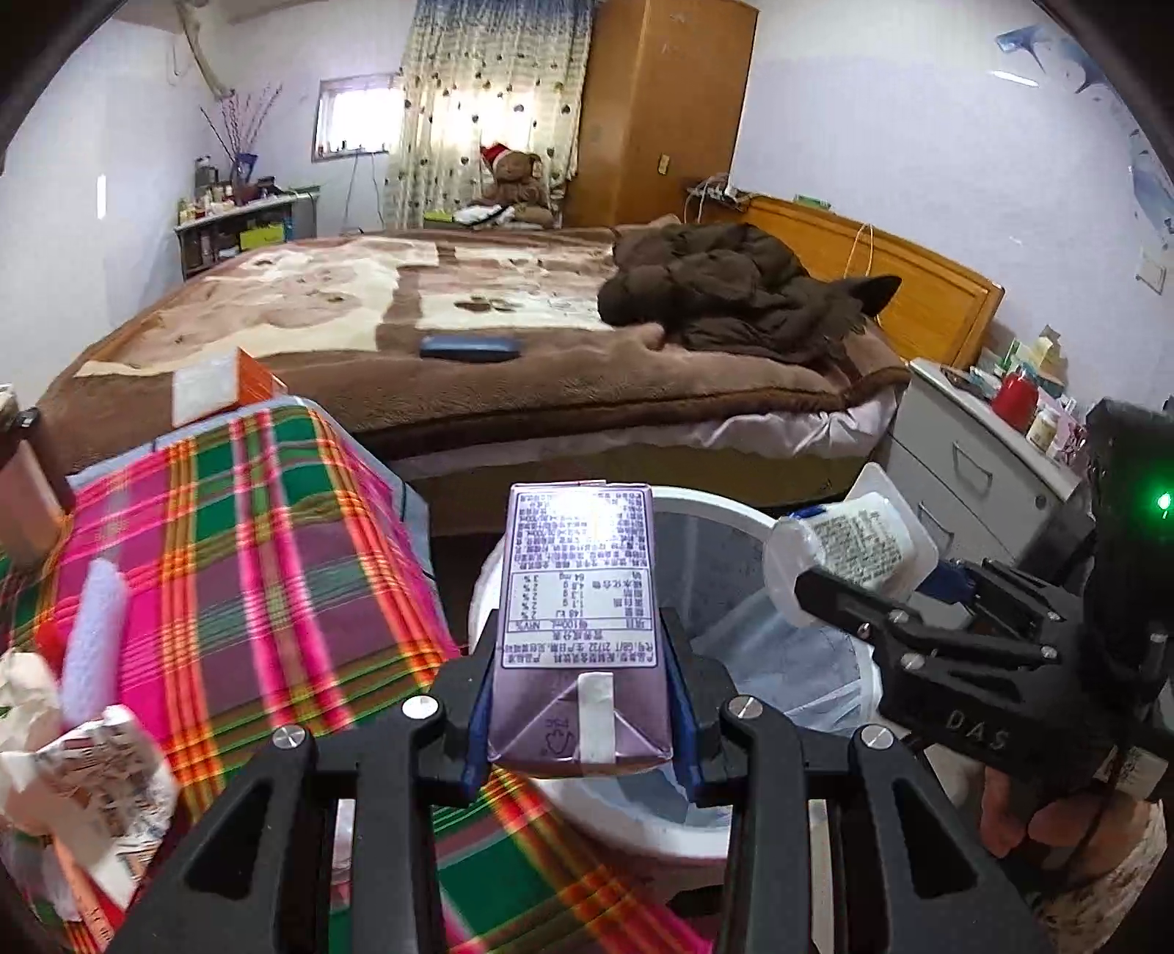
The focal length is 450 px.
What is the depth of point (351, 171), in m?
1.720
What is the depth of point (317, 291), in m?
0.800
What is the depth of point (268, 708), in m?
0.157
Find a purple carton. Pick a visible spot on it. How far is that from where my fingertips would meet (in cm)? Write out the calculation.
Where the fingertips would meet: pixel (579, 625), depth ≈ 13.1 cm
Purple carton: pixel (580, 684), depth ≈ 8.9 cm
Forward = object depth − fingertip depth = 8.9 − 13.1 = -4.2 cm
Right of the fingertips ≈ 0.0 cm
Down from the fingertips ≈ 0.2 cm
Distance = √(forward² + right² + down²) = √((-4.2)² + 0.0² + 0.2²) = 4.2 cm
